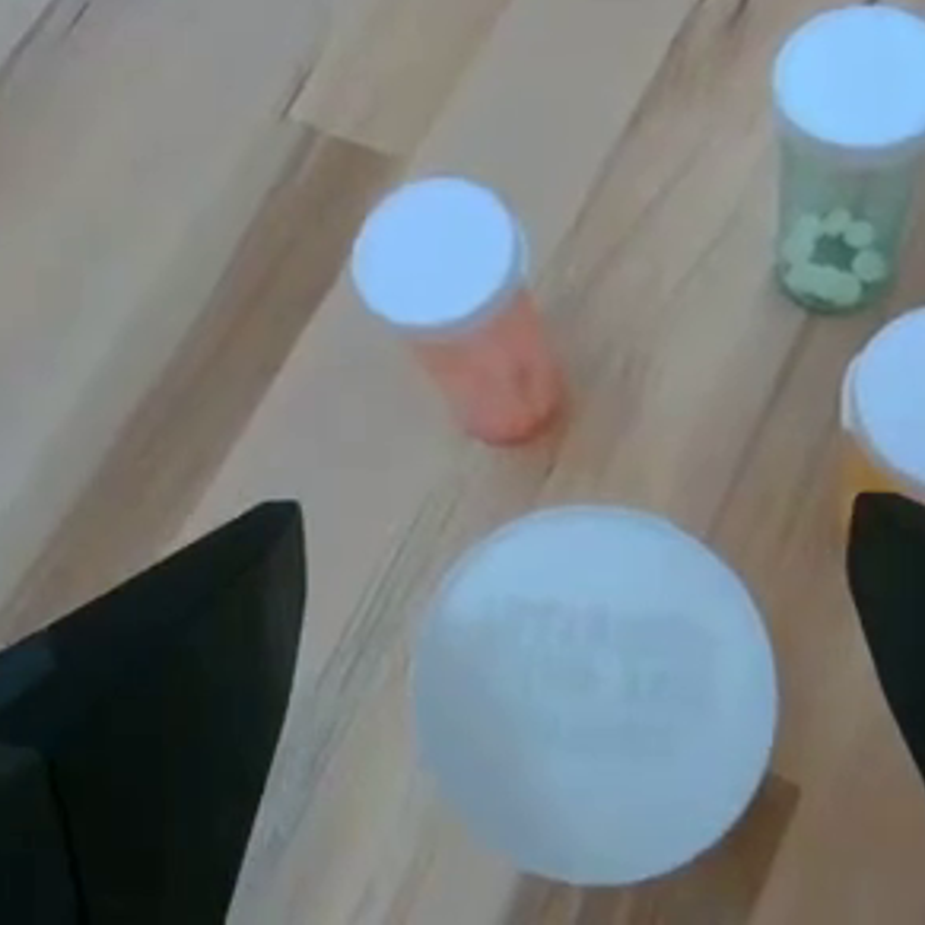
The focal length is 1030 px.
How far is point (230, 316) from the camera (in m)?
0.239
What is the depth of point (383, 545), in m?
0.209
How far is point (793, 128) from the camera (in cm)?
15.8
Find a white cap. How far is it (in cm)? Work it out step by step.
Pixel: (589, 672)
Endpoints: (414, 694), (774, 694)
Size in pixels = 774 - 414 = 360 px
Actual size ≈ 4.4 cm
Distance = focal length * actual size / size in pixels = 1030 * 4.4 / 360 = 12.6 cm
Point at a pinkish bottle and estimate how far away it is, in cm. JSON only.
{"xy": [443, 252], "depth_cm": 16.0}
